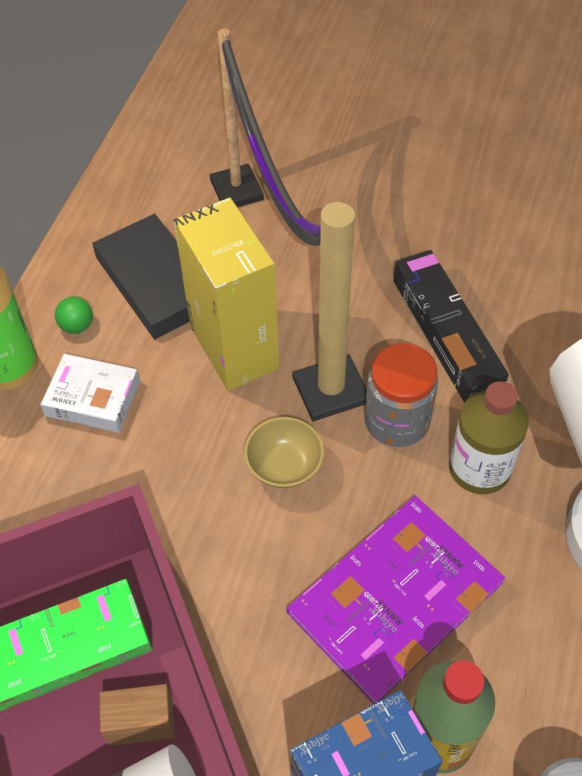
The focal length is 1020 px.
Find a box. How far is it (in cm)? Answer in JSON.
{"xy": [147, 273], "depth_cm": 119.1}
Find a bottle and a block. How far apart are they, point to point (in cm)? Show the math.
Bottle: pixel (488, 439), depth ≈ 97.8 cm
Block: pixel (136, 714), depth ≈ 89.0 cm
Offset across the image ≈ 40.1 cm
Depth offset = 97.8 - 89.0 = 8.8 cm
Straight-line distance = √(offset across the image² + depth offset²) = √(40.1² + 8.8²) = 41.1 cm
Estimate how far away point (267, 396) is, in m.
1.131
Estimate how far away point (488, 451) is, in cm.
98.7
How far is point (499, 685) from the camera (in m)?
0.954
